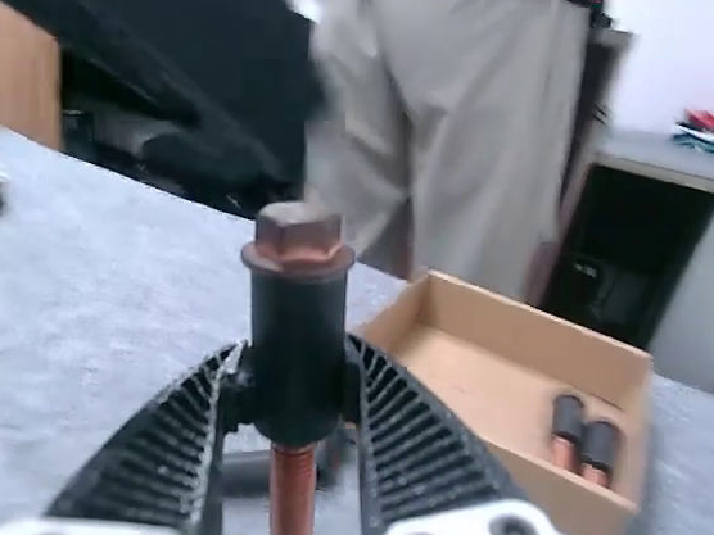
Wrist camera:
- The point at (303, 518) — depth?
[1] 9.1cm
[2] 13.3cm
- 2
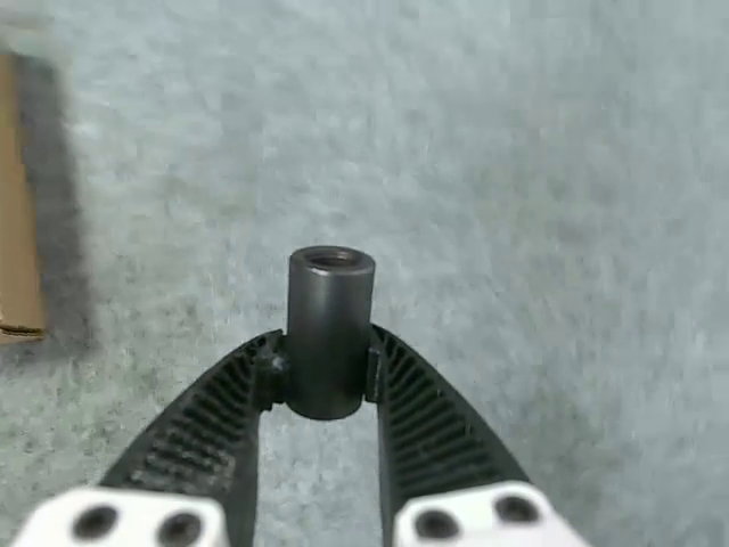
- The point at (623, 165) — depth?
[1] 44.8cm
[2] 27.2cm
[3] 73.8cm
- 2
